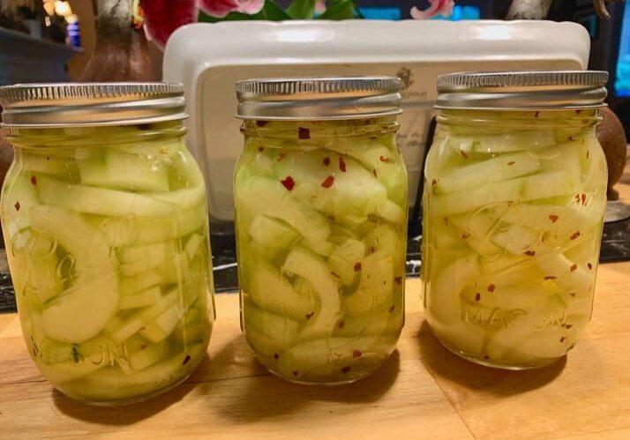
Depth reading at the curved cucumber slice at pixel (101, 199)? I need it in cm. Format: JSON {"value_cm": 35}
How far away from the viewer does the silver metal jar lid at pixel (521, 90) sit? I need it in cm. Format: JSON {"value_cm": 36}
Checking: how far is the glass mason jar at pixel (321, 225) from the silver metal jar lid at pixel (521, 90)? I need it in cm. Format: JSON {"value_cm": 10}
